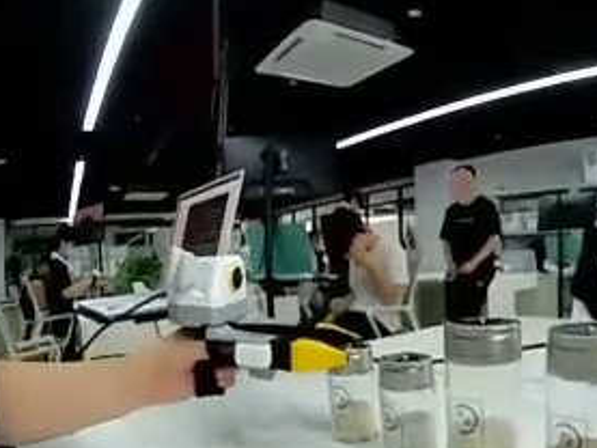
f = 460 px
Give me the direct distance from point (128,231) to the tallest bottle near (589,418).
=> 246.4 inches
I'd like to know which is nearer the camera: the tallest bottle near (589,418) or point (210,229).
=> the tallest bottle near (589,418)
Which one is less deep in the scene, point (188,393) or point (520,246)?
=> point (188,393)
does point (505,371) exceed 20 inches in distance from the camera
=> no
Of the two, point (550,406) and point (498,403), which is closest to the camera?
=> point (550,406)
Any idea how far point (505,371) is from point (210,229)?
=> 31.6 inches
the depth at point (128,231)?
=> 233.5 inches
